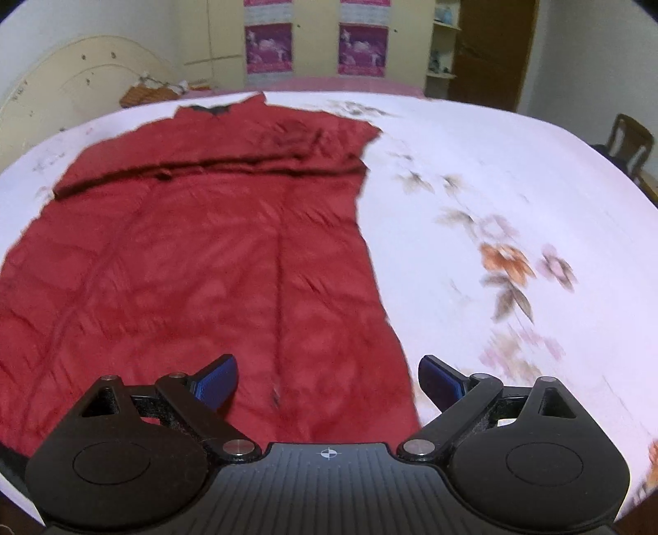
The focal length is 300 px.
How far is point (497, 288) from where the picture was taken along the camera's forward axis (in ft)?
0.761

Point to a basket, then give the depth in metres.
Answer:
(144, 93), 1.441 metres

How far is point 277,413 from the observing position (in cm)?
15.2

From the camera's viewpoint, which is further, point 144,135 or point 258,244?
point 144,135

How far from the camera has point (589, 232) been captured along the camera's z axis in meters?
0.292

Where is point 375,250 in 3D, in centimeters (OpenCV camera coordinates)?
(4.1, -3.0, 25.8)

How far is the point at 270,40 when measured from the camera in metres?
1.858

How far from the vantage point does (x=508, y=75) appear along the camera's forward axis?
6.972ft

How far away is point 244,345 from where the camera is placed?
179mm

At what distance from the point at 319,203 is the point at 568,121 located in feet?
9.396

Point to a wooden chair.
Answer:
[629, 144]

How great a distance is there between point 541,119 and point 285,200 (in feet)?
10.506

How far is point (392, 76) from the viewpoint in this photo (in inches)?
80.69

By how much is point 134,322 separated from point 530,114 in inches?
140.20

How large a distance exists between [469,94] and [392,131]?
283.6cm

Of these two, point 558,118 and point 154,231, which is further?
point 558,118

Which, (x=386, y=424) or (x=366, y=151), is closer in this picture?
(x=386, y=424)

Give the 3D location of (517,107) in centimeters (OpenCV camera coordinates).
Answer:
(198.1, -185.4, 236.2)

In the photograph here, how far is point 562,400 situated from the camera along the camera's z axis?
64 mm
